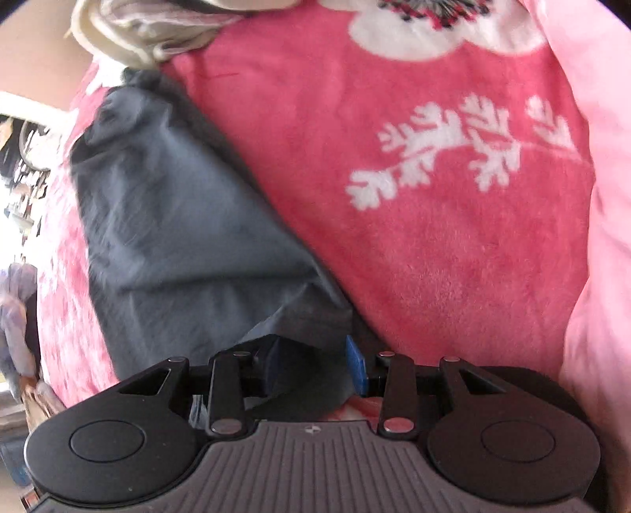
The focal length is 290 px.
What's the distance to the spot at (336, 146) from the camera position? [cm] 20.2
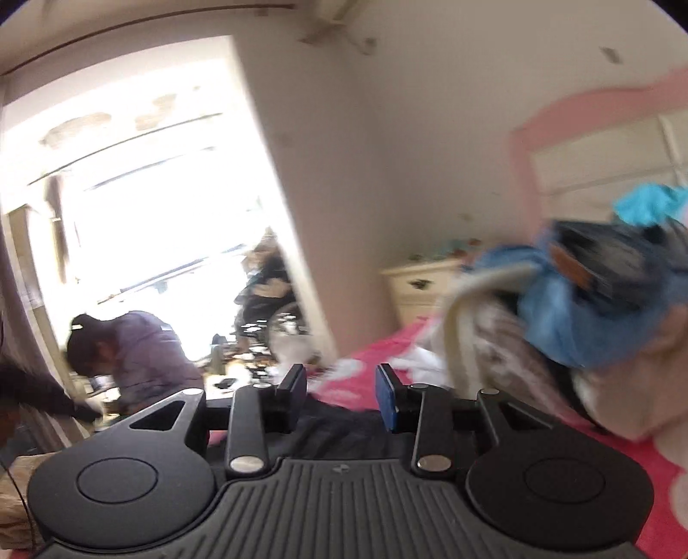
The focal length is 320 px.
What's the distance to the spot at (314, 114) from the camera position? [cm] 166.1
